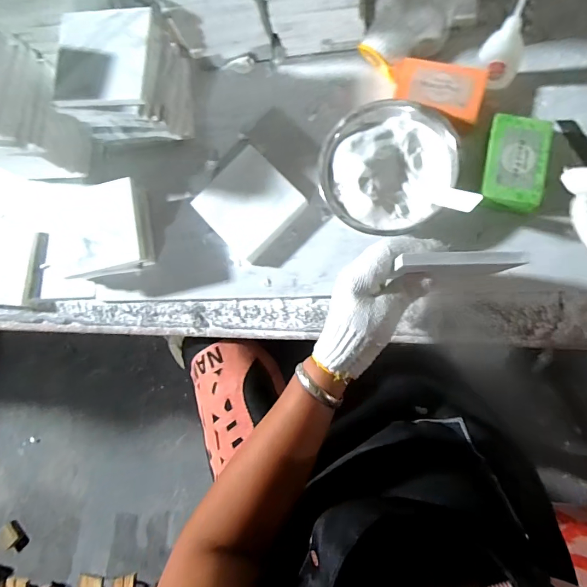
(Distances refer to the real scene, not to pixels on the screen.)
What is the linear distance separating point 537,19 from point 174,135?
456 mm

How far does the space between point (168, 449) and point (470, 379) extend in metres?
1.021

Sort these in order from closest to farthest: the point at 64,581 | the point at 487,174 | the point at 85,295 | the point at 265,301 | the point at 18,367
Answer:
1. the point at 487,174
2. the point at 265,301
3. the point at 85,295
4. the point at 64,581
5. the point at 18,367

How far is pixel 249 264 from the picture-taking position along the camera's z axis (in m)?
0.478

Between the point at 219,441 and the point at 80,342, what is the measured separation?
3.912ft

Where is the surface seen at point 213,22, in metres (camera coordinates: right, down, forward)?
(-0.089, -0.306, 0.467)

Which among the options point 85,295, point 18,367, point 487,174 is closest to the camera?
point 487,174

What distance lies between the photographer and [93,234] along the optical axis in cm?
47.8

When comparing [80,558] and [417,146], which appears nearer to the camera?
[417,146]

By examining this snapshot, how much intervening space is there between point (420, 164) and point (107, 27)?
359 millimetres

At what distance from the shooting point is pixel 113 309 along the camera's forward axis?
0.526m

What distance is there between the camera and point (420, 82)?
17.18 inches

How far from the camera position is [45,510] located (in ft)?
4.352

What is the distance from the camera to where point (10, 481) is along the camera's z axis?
4.433 ft

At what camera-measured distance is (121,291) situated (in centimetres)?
51.9

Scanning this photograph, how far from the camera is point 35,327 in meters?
0.552

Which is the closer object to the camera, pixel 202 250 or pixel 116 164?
pixel 202 250

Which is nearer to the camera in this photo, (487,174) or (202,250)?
(487,174)

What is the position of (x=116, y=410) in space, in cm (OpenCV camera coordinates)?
(-60.4, 40.6, 136.6)

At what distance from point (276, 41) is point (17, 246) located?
0.422m

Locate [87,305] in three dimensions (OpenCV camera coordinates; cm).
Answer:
(-26.9, 1.8, 53.3)

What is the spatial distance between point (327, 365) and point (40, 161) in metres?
0.425

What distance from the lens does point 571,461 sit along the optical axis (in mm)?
1048
